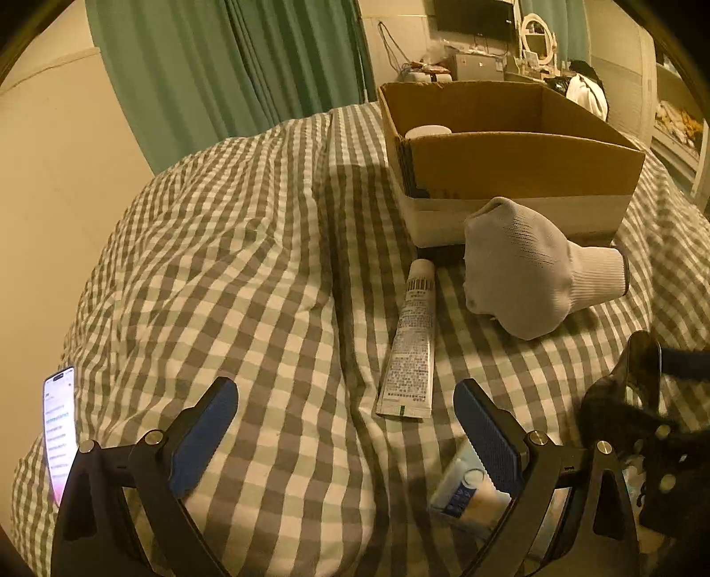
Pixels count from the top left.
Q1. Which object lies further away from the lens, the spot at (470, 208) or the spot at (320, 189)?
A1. spot at (320, 189)

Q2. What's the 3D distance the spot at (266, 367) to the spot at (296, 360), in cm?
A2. 1.9

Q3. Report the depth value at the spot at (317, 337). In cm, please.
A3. 16.5

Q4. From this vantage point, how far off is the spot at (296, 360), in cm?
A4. 14.7

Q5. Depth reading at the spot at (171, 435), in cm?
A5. 6.4

